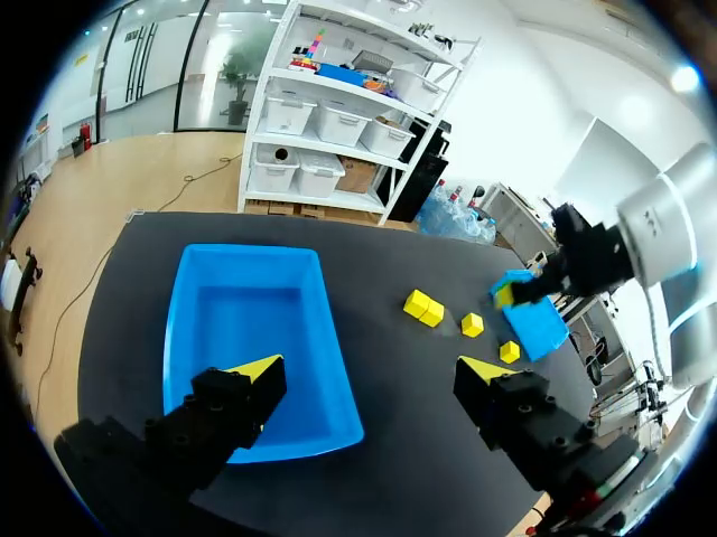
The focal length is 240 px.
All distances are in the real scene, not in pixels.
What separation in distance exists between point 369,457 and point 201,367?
214mm

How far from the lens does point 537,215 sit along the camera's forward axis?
2.04 m

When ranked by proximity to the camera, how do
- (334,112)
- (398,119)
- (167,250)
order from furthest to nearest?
(398,119), (334,112), (167,250)

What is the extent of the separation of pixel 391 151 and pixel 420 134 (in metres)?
0.31

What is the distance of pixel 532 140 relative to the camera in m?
1.97

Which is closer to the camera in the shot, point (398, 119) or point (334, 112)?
point (334, 112)

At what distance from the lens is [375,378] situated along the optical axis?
0.28 metres

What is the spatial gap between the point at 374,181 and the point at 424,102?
832mm

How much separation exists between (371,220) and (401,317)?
5.354ft

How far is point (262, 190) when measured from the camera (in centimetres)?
134.8

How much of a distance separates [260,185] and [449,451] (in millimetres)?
1563

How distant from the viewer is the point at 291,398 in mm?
226

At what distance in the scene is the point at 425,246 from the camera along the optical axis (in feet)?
1.81

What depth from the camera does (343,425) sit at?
18.9 cm

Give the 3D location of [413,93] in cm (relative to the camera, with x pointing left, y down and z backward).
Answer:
(-27.1, -109.9, -111.0)

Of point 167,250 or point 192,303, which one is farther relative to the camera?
point 167,250

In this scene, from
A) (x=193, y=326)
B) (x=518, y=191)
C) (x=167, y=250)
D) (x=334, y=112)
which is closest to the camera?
(x=193, y=326)

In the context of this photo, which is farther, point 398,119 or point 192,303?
point 398,119

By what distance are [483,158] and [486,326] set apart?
91.56 inches

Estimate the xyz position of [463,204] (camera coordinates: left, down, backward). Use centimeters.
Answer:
(-86.8, -64.4, -199.9)

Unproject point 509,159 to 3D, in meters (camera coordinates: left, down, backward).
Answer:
(-1.614, -1.322, -2.145)

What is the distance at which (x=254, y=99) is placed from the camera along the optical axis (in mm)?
890

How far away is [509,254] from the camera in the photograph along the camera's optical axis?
31.64 inches
